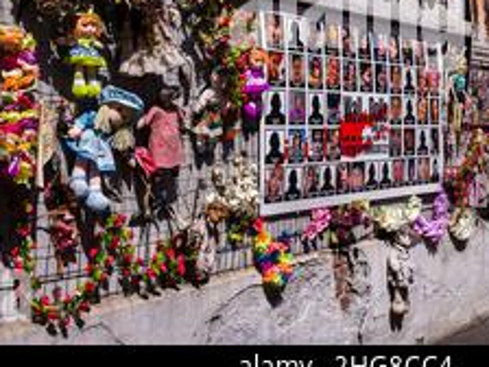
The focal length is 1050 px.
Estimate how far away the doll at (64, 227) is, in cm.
408.2
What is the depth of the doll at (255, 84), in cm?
523.4
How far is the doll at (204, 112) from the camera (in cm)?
499.2
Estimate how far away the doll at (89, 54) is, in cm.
409.4
